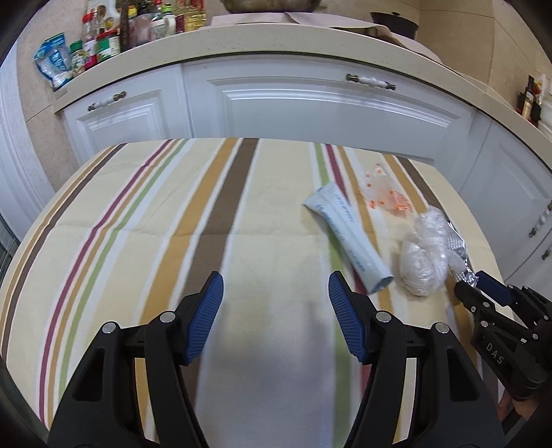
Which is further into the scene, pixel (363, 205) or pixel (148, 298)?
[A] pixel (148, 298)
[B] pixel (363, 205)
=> B
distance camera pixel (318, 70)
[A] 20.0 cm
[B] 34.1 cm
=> B
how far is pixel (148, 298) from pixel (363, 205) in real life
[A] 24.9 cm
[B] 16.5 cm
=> A
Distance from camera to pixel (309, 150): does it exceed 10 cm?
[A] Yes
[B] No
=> A
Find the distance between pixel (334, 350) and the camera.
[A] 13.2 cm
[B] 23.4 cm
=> A
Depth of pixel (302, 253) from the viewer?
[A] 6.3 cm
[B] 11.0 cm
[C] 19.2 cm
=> C
